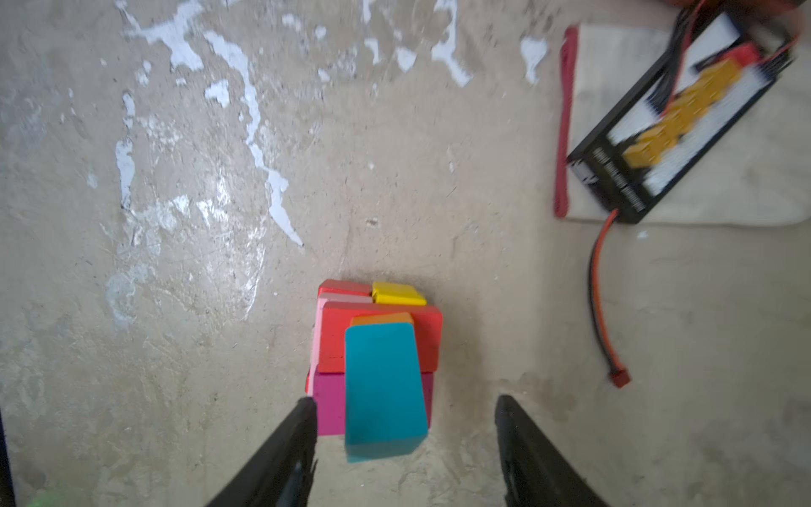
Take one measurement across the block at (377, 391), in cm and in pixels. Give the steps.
Actual size ≈ 2.9 cm
Edges: (346, 395), (422, 387)
Size in the image = √((422 − 346)² + (395 − 387)²) = 76 px
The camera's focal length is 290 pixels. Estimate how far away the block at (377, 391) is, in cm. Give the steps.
Distance from the camera = focal length × actual size ÷ size in the image = 290 × 2.9 ÷ 76 = 11.1 cm
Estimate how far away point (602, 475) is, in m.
0.252
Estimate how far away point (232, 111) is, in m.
0.192
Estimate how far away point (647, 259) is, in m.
0.242
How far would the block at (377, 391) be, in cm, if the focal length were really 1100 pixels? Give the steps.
Distance from the camera = focal length × actual size ÷ size in the image = 1100 × 2.9 ÷ 76 = 42.0 cm
